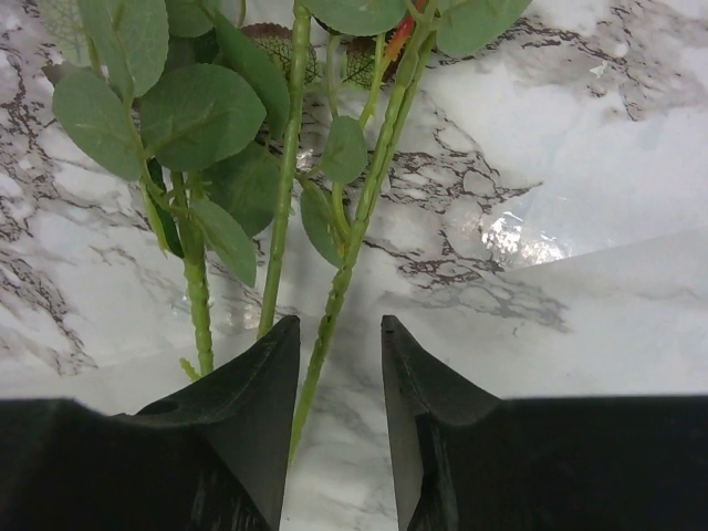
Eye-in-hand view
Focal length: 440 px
For a grab at the centre of this view, which way should the robot correct to get the leaf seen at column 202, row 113, left or right?
left
For someone standing in front of the camera and facing it, is the leaf to their left or right?
right
